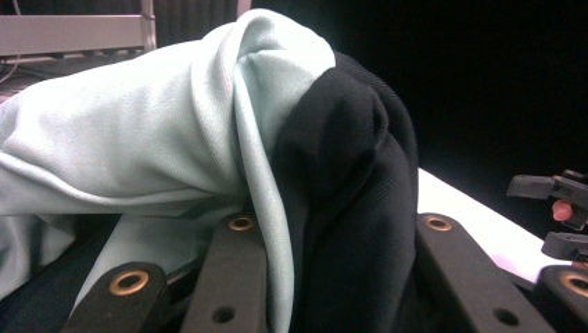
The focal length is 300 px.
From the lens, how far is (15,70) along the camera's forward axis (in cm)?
151.2

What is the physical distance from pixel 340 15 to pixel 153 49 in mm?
974

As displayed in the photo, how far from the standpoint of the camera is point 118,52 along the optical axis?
1.88 metres

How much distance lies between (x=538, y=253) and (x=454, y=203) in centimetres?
12.3

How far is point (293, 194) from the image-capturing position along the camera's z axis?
70 mm

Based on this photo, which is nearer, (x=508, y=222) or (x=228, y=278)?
(x=228, y=278)

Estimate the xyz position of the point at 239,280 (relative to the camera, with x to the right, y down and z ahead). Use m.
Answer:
(-0.010, 0.022, 0.059)

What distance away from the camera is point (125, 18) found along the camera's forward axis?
1.45 m

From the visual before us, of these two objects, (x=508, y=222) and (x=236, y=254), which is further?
(x=508, y=222)

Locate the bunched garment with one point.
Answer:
[229,139]

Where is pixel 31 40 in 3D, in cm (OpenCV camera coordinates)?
(-110.2, -52.9, 125.8)

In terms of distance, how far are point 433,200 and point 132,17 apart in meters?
1.62

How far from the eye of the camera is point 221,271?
0.06 metres

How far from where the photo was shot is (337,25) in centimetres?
127.3

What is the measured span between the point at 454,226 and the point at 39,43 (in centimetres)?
174.2

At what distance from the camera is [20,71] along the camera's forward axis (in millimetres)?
1514

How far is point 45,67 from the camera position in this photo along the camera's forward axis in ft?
5.23
